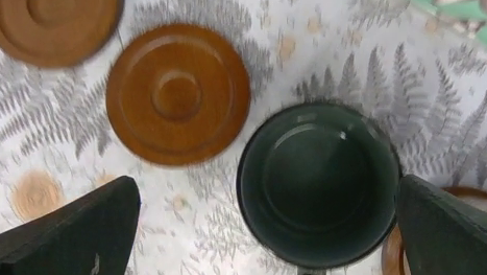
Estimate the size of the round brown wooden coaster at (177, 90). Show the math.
Real size ≈ 10.9 cm
Edges: (107, 103), (249, 86)
Size in pixels = sqrt((249 - 107)^2 + (103 - 86)^2) = 143 px
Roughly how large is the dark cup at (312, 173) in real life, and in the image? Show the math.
Real size ≈ 9.4 cm
Edges: (279, 113), (360, 258)
Size in pixels = sqrt((360 - 279)^2 + (258 - 113)^2) = 166 px
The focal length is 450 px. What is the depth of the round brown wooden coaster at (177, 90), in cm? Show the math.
Depth = focal length * real size / size in pixels = 450 * 10.9 / 143 = 34.3 cm
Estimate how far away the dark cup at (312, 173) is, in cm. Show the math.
Depth = focal length * real size / size in pixels = 450 * 9.4 / 166 = 25.5 cm
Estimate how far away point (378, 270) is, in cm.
33.1
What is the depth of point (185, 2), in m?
0.35
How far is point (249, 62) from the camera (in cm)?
34.6
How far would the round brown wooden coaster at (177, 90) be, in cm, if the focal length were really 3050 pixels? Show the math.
Depth = focal length * real size / size in pixels = 3050 * 10.9 / 143 = 232.5 cm
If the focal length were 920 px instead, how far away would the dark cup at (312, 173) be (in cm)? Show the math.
Depth = focal length * real size / size in pixels = 920 * 9.4 / 166 = 52.1 cm
